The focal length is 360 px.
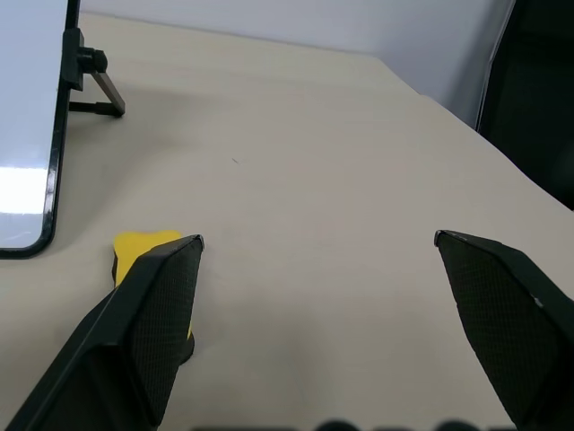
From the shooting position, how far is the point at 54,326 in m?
0.158

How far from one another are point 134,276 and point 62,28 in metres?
0.200

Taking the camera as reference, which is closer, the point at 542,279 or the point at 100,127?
the point at 542,279

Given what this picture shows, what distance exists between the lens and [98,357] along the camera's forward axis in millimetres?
57

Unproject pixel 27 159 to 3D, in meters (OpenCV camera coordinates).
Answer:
(-0.135, -0.029, 0.185)

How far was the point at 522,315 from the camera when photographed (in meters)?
0.067

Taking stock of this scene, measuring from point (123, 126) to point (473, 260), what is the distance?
0.899 ft

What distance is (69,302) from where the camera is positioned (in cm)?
16.7

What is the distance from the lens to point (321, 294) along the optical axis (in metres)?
0.189

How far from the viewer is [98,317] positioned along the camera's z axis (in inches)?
2.49

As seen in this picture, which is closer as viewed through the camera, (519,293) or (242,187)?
(519,293)

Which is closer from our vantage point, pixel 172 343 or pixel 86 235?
pixel 172 343

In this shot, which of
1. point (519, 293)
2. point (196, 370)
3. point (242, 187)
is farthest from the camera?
point (242, 187)

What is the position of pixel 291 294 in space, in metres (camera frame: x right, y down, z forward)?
(0.005, 0.042, 0.186)

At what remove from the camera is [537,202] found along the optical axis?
0.327 metres

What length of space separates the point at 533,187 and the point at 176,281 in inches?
15.27

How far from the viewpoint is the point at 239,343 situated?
0.161 meters

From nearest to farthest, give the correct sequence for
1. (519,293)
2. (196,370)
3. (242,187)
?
(519,293), (196,370), (242,187)

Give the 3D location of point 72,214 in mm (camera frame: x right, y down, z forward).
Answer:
(-120, -1, 200)

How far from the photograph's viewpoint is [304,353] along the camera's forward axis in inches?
6.39

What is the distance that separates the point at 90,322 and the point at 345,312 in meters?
0.139

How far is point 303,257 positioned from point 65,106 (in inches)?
6.23

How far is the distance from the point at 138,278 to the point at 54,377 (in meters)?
0.021
